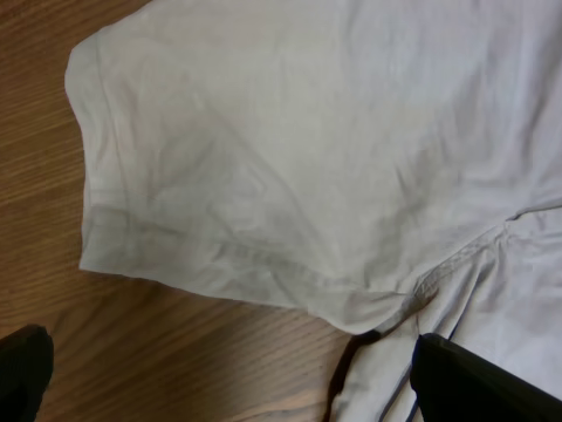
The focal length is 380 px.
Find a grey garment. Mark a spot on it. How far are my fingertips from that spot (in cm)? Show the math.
Where the fingertips would meet: at (230, 346), depth ≈ 9.5 cm
Grey garment: at (328, 138), depth ≈ 29.2 cm
Forward = object depth - fingertip depth = 29.2 - 9.5 = 19.7 cm
Right of the fingertips ≈ 7.3 cm
Down from the fingertips ≈ -9.0 cm
Total distance = sqrt(forward^2 + right^2 + down^2) = sqrt(19.7^2 + 7.3^2 + (-9.0)^2) = 22.9 cm
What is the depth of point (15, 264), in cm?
28.7
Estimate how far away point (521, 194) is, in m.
0.298
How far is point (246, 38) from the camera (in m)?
0.288
